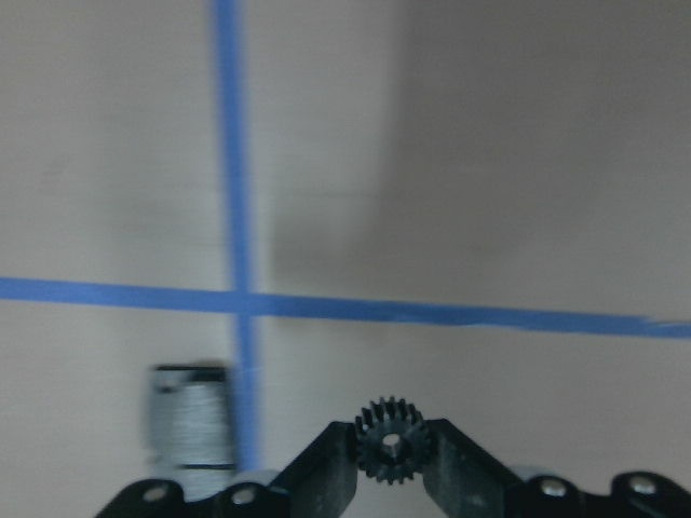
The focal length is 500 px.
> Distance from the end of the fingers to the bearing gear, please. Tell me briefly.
Distance from the claw tips to the bearing gear is estimated at 3.1 centimetres.
